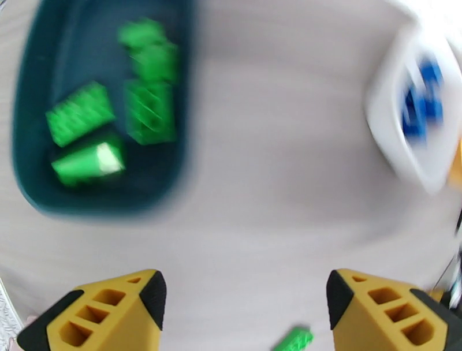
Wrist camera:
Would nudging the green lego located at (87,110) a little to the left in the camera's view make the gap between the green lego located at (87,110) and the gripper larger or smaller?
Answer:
larger
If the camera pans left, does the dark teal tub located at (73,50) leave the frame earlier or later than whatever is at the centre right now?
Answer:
later
